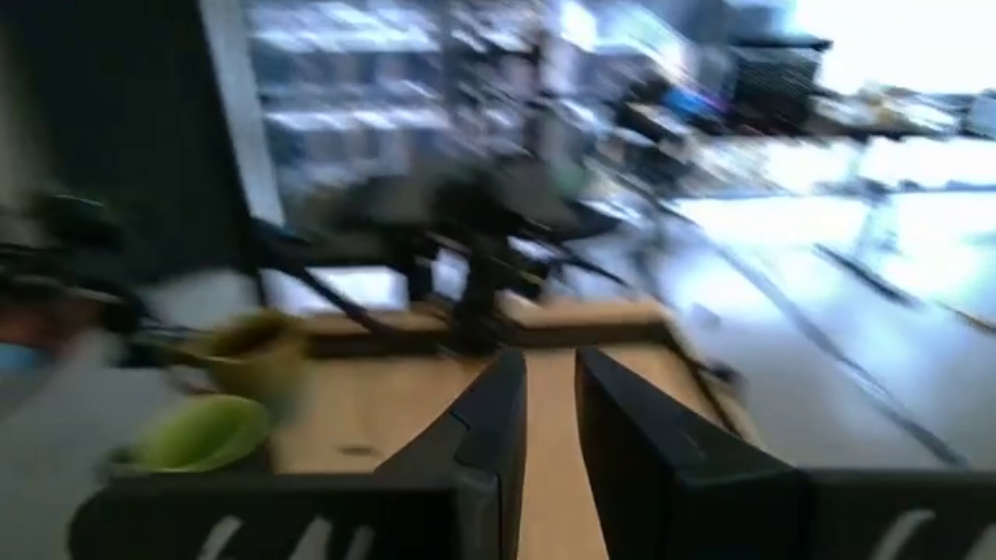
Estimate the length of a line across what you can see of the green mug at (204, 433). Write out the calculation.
True span ≈ 10.1 cm
Edges: (142, 433), (270, 433)
Apparent span = 270 - 142 = 128 px
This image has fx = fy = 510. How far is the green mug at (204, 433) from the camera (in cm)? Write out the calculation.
Depth = focal length * true span / apparent span = 510 * 10.1 / 128 = 40.2 cm
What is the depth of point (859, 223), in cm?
397.8
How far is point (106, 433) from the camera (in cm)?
72.8
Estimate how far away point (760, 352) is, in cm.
267.1
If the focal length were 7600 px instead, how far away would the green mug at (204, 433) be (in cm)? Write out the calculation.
Depth = focal length * true span / apparent span = 7600 * 10.1 / 128 = 599.7 cm
